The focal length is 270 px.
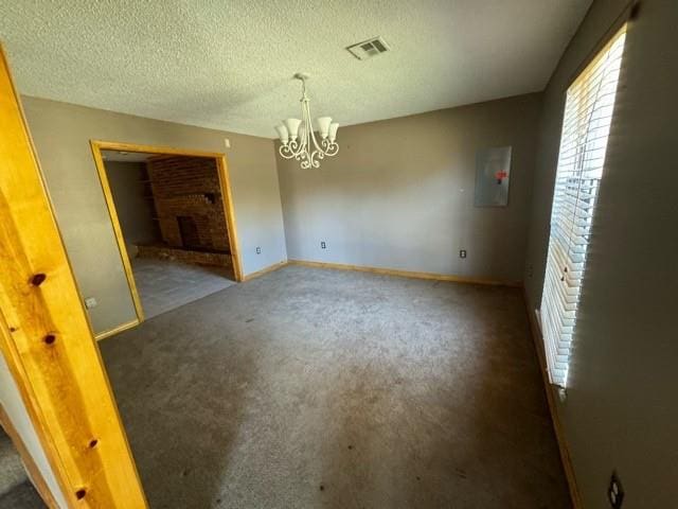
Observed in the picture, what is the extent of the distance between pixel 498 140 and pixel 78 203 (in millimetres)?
4655

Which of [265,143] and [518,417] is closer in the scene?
[518,417]

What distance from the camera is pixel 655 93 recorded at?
0.79m

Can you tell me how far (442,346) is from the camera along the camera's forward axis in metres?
2.34

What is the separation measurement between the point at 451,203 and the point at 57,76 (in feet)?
13.2

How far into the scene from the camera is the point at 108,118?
109 inches

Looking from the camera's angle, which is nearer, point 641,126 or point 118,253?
point 641,126

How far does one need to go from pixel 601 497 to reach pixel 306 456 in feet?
4.04

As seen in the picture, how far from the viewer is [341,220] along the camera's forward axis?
4551 mm

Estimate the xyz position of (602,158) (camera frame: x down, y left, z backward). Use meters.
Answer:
(-0.42, -1.17, -1.18)

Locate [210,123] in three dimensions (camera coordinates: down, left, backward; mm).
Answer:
(-1727, 1699, -3510)

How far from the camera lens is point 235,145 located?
13.5 ft

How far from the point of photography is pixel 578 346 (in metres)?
1.23

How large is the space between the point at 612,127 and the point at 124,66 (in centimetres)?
287

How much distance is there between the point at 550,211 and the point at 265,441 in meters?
2.65

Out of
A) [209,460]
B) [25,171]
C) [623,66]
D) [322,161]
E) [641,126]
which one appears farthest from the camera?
[322,161]

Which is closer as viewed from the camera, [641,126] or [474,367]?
[641,126]

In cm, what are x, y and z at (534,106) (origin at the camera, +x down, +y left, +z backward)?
(-166, -220, -299)

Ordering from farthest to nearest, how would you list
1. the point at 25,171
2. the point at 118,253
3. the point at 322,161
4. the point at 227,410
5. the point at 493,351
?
1. the point at 322,161
2. the point at 118,253
3. the point at 493,351
4. the point at 227,410
5. the point at 25,171

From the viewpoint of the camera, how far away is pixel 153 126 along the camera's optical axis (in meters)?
3.13

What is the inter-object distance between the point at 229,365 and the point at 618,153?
2709 millimetres

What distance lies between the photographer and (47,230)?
0.65 meters

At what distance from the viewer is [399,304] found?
3.21 meters
